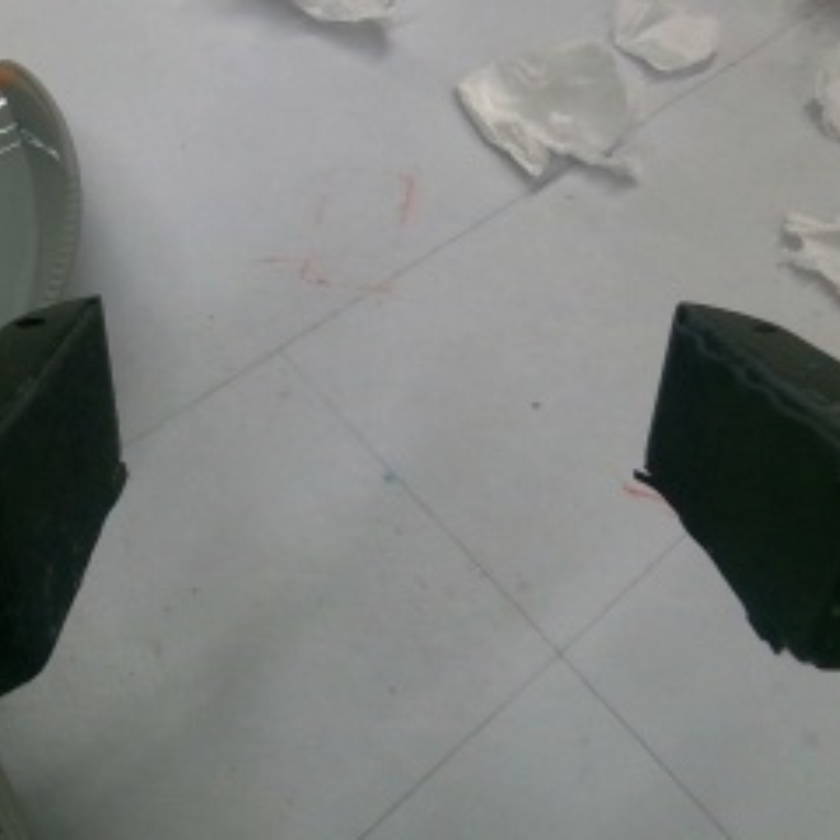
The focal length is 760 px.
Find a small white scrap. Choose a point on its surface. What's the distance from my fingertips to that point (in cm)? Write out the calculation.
Where the fingertips would meet: at (373, 387), depth ~ 10.8 cm
Small white scrap: at (544, 99), depth ~ 22.7 cm
Ahead = object depth - fingertip depth = 22.7 - 10.8 = 11.9 cm
Right of the fingertips ~ 5.7 cm
Down from the fingertips ~ -9.2 cm
Distance = sqrt(ahead**2 + right**2 + down**2) = sqrt(11.9**2 + 5.7**2 + (-9.2)**2) = 16.1 cm
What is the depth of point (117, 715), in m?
0.144
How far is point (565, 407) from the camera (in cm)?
17.9
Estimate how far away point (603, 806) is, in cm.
13.7
